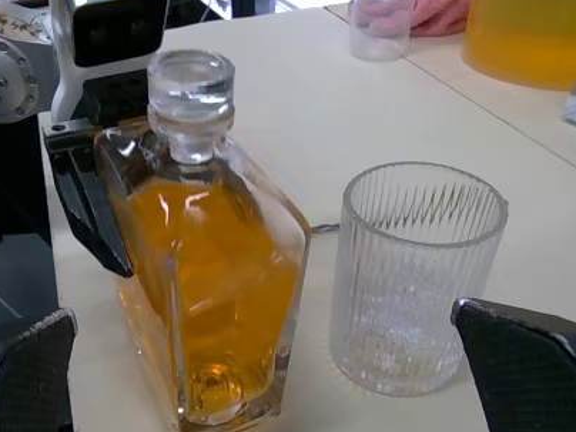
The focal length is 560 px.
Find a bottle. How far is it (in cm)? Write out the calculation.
Location: (217, 241)
Edge pixels: (133, 264), (299, 212)
Size in pixels = √((299 - 133)² + (264 - 212)²) = 174 px
True size ≈ 6.3 cm
Distance from the camera = focal length × true size / size in pixels = 560 × 6.3 / 174 = 20.3 cm
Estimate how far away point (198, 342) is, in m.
0.207
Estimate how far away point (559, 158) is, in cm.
43.6
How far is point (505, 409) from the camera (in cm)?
8.7
